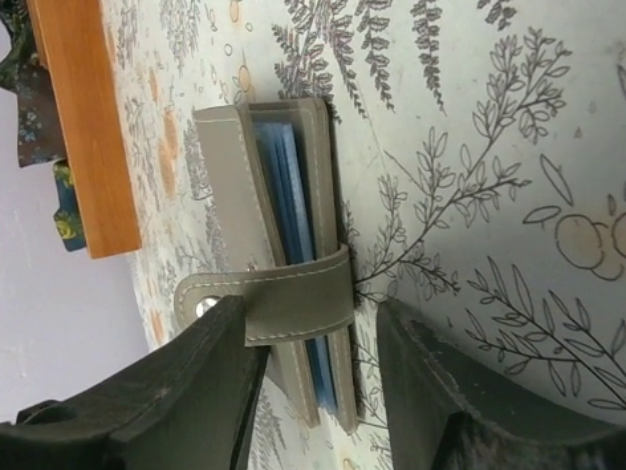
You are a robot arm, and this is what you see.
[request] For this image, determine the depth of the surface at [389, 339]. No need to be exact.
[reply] about 13 cm
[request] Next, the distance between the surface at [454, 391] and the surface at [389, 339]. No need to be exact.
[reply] about 5 cm
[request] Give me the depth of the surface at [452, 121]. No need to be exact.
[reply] about 11 cm
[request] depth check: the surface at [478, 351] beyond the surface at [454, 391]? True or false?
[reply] true
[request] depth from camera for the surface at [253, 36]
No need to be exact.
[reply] about 20 cm
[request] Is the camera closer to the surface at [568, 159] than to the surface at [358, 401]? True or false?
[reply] true
